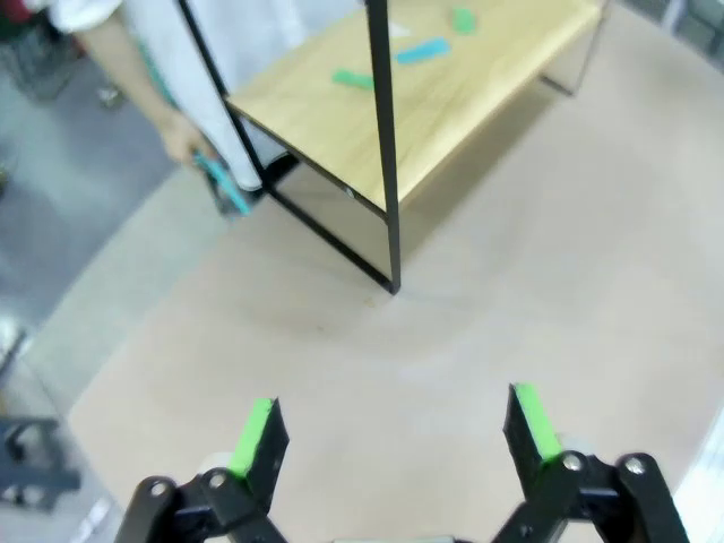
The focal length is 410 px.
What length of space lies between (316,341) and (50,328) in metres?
1.78

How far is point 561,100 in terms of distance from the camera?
20.04 inches

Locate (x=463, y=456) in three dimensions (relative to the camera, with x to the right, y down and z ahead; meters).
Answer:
(0.091, 0.169, 0.360)

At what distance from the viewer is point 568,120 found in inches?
19.49

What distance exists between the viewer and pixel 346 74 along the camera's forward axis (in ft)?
1.09

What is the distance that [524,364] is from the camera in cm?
38.6

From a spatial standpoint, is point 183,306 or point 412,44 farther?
point 183,306

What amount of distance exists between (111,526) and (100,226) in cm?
132.6

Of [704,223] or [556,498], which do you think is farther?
[704,223]

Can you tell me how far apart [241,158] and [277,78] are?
33.5 centimetres

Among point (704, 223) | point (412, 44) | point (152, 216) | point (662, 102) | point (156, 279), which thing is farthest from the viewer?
point (152, 216)

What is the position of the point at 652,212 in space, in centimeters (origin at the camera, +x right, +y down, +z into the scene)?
(36.5, -8.5, 43.4)

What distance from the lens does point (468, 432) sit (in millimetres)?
368

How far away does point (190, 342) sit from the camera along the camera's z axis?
427 millimetres

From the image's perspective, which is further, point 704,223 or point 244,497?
point 704,223

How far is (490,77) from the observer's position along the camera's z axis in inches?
12.50

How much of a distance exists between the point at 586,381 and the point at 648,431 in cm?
9.7

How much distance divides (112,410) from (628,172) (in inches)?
28.16

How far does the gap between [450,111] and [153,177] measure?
1.75 metres

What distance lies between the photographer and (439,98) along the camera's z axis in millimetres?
311

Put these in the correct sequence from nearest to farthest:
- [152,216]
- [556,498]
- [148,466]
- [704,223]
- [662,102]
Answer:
[556,498] → [148,466] → [704,223] → [662,102] → [152,216]

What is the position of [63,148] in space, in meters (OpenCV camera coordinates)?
(-1.731, -0.740, 1.803)

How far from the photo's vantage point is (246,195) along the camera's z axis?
743 millimetres
